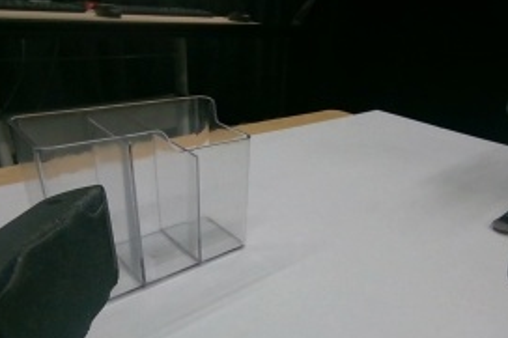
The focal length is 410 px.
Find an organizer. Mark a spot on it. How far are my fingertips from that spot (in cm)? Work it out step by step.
Where the fingertips would meet: pixel (303, 199), depth: about 10.8 cm
Organizer: pixel (152, 148), depth: about 22.1 cm
Forward = object depth - fingertip depth = 22.1 - 10.8 = 11.3 cm
Right of the fingertips: about -7.7 cm
Down from the fingertips: about -3.3 cm
Total distance = sqrt(forward^2 + right^2 + down^2) = sqrt(11.3^2 + (-7.7)^2 + (-3.3)^2) = 14.1 cm
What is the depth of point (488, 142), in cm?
62.5
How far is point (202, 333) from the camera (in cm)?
22.8
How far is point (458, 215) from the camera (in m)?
0.385
